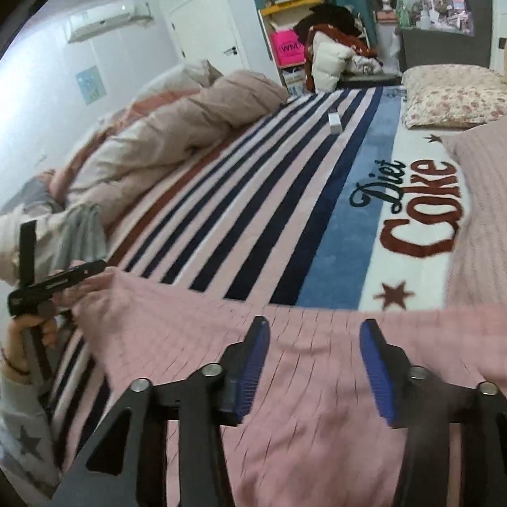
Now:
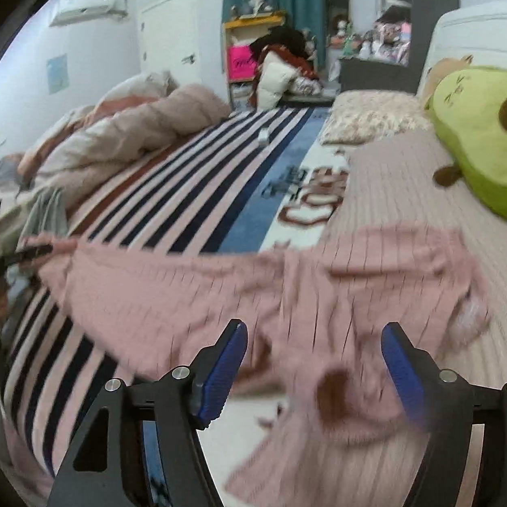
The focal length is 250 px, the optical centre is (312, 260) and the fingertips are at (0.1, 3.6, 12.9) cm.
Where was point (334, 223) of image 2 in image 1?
[466, 254]
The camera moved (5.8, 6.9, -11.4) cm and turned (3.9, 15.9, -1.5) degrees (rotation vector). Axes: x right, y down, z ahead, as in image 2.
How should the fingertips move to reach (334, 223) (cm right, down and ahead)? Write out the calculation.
In image 1: (466, 254)
Lens distortion: noticeable, but triangulation still works here
Without the rotation = (466, 254) rotated by (-3.9, -15.9, 1.5) degrees = (382, 274)
Disparity in y = 274 - 223 = 51 px
Pixels from centre = 274 - 260 = 14 px
Depth = (focal length · move down - pixels from centre · move ahead) / disparity = (250 · 6.9 - 14 · (-11.4)) / 51 = (1725 - (-159.6)) / 51 = 1884.6 / 51 = 37.0 cm
Right of the camera = (x - centre x) · depth / focal length = (334 - 312) · 37.0 / 250 = 3.3 cm
Down from the camera = (y - centre y) · depth / focal length = (223 - 260) · 37.0 / 250 = -5.5 cm
From the fingertips = (right, down, depth) - fingertips = (3.3, -5.5, 37.0) - (0.1, 3.6, 12.9) = (3.2, -9.1, 24.1) cm
Is that point where the fingertips would close? no
